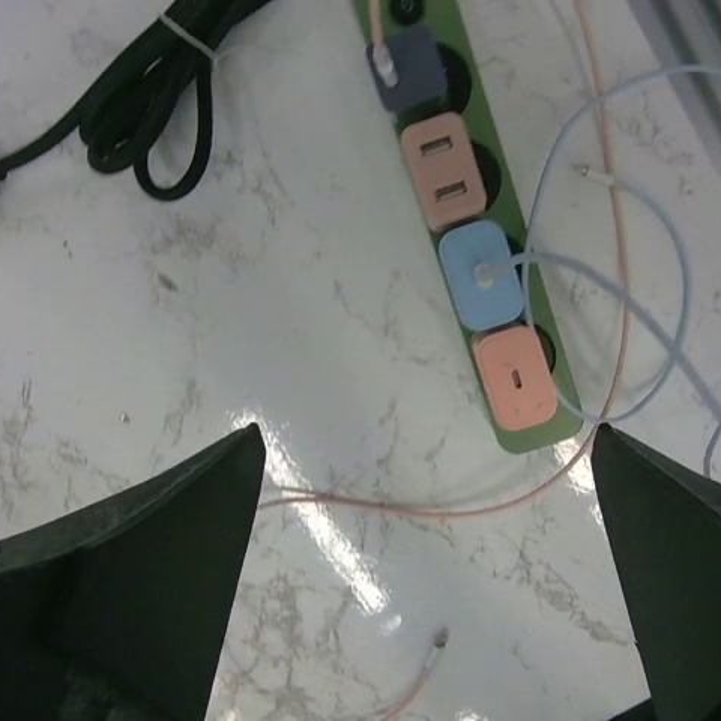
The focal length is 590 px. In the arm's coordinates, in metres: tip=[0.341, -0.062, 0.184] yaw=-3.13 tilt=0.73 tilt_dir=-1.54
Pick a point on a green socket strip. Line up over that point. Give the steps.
Green socket strip: at (454, 38)
Spot straight below the gripper: (433, 358)
Offset right in the picture ≈ 0.011 m
Offset up in the picture ≈ 0.153 m
Picture right, in the arm's axes = (cos(yaw), sin(yaw)) = (cos(-3.13), sin(-3.13)) = (-1.000, -0.012)
Picture up, in the arm's axes = (-sin(yaw), cos(yaw)) = (0.012, -1.000)
Move = offset right * picture right + offset up * picture up = 0.011 * (-1.000, -0.012) + 0.153 * (0.012, -1.000) = (-0.009, -0.153) m
Target = tip + move = (0.341, -0.062) + (-0.009, -0.153) = (0.332, -0.215) m
Length of the move = sqrt((-0.009)^2 + (-0.153)^2) = 0.153 m
Lined up before the move (within 0.02 m)? 0.153 >= 0.02, so no
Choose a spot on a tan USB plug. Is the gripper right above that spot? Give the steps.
Tan USB plug: at (437, 146)
Spot straight below the gripper: (433, 358)
Offset right in the picture ≈ 0.003 m
Offset up in the picture ≈ 0.095 m
Picture right, in the arm's axes = (cos(yaw), sin(yaw)) = (cos(-3.13), sin(-3.13)) = (-1.000, -0.012)
Picture up, in the arm's axes = (-sin(yaw), cos(yaw)) = (0.012, -1.000)
Move = offset right * picture right + offset up * picture up = 0.003 * (-1.000, -0.012) + 0.095 * (0.012, -1.000) = (-0.002, -0.095) m
Target = tip + move = (0.341, -0.062) + (-0.002, -0.095) = (0.339, -0.157) m
Length of the move = sqrt((-0.002)^2 + (-0.095)^2) = 0.095 m
Lined up (within 0.02 m)? 0.095 >= 0.02, so no
